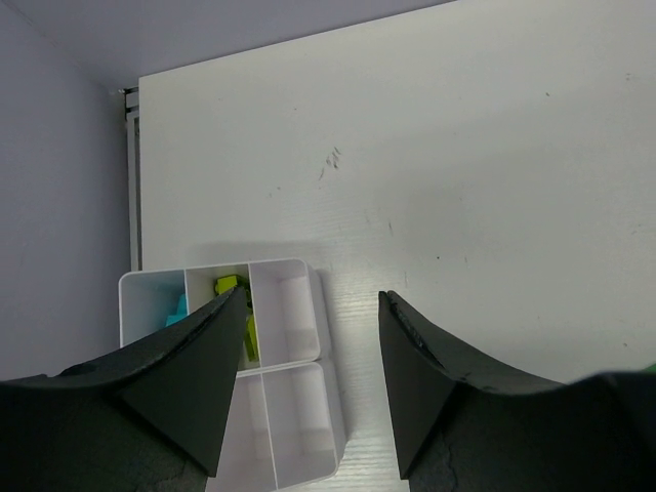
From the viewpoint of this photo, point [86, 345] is 43.5 cm away.
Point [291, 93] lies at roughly 49.5 cm from the camera.
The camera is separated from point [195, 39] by 49.2 cm.
